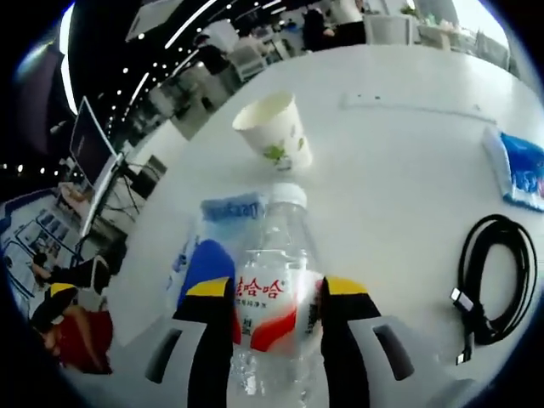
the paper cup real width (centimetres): 5.6
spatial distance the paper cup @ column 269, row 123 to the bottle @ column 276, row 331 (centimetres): 15.0
